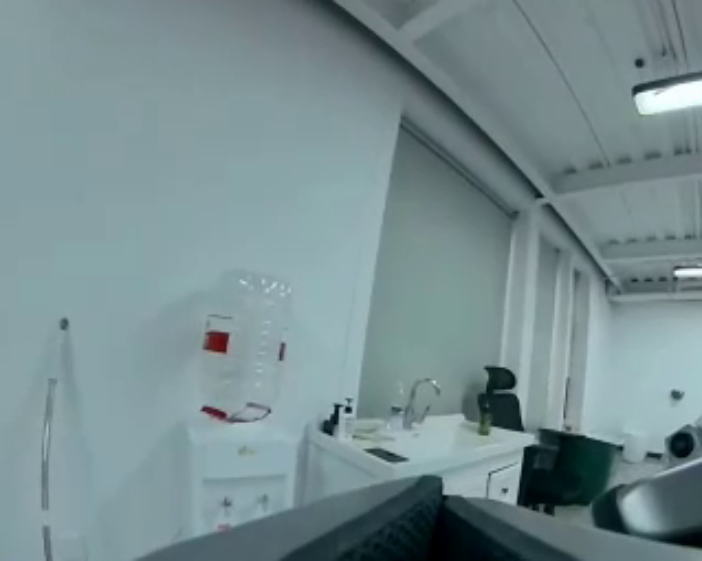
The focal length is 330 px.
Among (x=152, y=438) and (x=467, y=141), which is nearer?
(x=152, y=438)

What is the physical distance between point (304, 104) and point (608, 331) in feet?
16.239

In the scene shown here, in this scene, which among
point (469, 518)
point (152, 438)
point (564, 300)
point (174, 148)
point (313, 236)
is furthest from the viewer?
point (564, 300)

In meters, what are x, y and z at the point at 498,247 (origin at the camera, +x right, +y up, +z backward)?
(1.218, 0.309, -2.634)

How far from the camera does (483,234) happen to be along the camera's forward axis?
249.7cm

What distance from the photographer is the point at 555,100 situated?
1865 mm

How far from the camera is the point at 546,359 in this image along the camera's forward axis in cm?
296.7

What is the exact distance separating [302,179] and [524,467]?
190.0 cm

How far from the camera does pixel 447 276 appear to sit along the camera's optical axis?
7.114 ft

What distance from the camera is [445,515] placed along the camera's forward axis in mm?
82

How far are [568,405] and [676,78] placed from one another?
364.2 cm

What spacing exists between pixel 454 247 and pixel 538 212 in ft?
3.895

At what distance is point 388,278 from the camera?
1.831 metres

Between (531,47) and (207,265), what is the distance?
6.531 ft

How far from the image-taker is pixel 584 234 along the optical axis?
3.143m

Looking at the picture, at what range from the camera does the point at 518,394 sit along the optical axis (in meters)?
2.326

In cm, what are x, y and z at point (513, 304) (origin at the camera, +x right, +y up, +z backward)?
(137.2, -18.0, -260.1)

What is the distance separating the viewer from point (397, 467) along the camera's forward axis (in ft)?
2.917

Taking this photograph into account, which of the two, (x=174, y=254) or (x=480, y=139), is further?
(x=480, y=139)

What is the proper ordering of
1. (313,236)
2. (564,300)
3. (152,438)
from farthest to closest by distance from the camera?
(564,300) → (313,236) → (152,438)

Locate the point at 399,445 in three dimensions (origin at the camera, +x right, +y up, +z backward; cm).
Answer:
(16.9, -64.9, -120.3)

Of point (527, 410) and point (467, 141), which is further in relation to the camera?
point (527, 410)

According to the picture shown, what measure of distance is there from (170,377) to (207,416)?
0.208 meters
